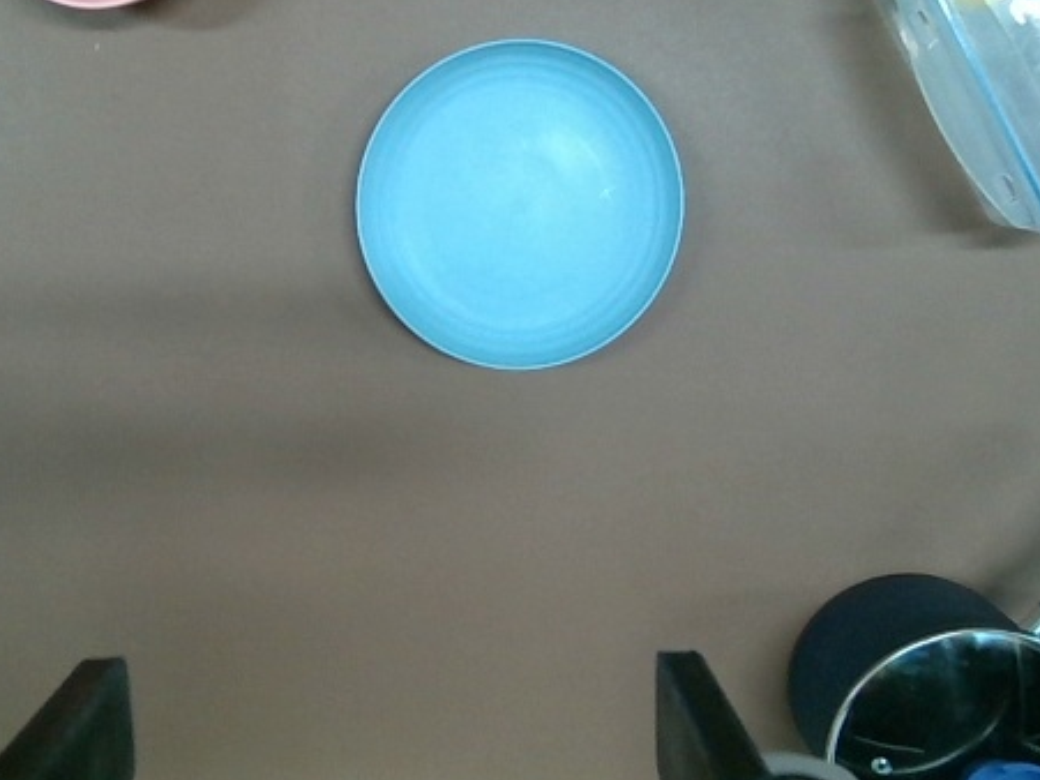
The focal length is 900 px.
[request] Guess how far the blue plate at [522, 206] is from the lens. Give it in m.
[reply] The distance from the camera to the blue plate at [522, 206] is 0.558 metres.
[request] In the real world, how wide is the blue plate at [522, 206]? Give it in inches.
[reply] The blue plate at [522, 206] measures 8.0 inches across.
